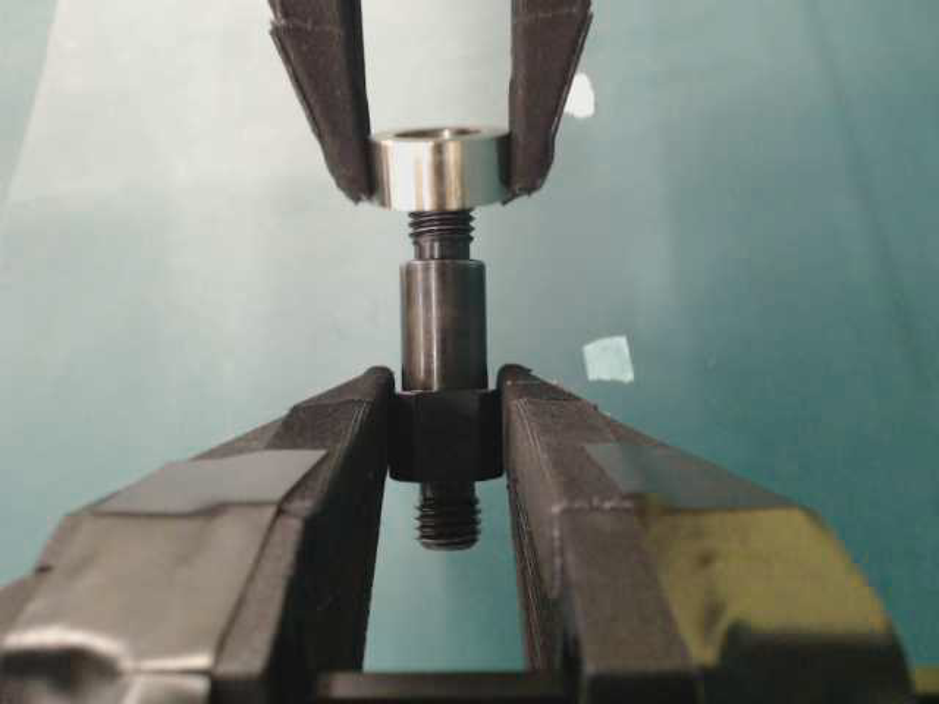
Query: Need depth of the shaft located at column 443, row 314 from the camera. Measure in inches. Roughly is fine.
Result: Around 5 inches
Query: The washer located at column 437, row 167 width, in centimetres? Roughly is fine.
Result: Around 1 centimetre
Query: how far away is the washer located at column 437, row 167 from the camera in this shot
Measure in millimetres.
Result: Around 127 millimetres
